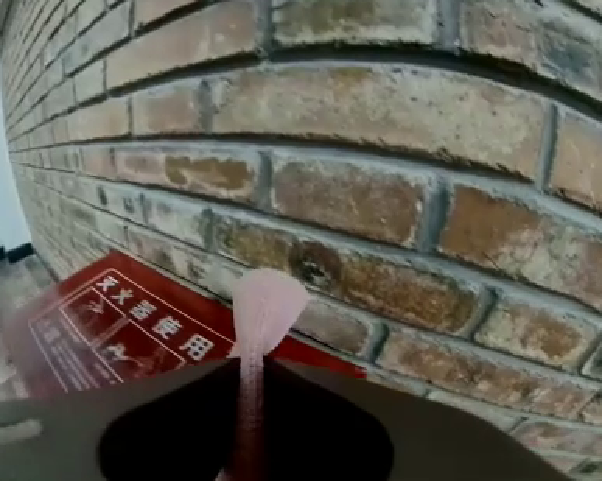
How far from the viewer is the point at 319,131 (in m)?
0.151

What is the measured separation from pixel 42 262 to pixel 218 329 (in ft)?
5.377

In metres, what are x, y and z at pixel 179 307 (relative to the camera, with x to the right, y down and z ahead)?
(-0.121, 0.069, 0.210)

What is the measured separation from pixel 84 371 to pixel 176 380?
163 millimetres

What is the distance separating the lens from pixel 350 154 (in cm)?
15.0

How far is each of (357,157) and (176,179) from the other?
0.177 meters

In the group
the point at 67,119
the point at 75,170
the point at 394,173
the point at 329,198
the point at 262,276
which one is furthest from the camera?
the point at 75,170

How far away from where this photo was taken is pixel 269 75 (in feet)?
0.480

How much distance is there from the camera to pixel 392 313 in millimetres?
179

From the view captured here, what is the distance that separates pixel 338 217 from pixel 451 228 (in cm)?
7.5

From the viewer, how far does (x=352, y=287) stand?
0.185 metres

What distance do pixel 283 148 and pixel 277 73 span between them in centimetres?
5.4

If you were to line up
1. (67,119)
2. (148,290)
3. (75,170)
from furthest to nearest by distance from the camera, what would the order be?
(75,170)
(67,119)
(148,290)

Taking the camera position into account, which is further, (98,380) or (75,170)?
(75,170)

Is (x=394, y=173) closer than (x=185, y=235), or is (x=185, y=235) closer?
(x=394, y=173)

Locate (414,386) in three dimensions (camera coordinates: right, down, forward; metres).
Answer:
(0.112, 0.135, 0.195)

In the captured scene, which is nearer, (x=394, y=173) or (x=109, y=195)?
(x=394, y=173)

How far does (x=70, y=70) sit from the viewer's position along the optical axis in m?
0.221

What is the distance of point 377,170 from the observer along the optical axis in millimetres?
148

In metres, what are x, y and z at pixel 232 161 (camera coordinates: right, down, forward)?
(-0.055, -0.067, 0.183)

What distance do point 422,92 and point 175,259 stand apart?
29.4 cm

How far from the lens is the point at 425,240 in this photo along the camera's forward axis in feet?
0.498

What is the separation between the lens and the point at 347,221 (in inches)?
6.60
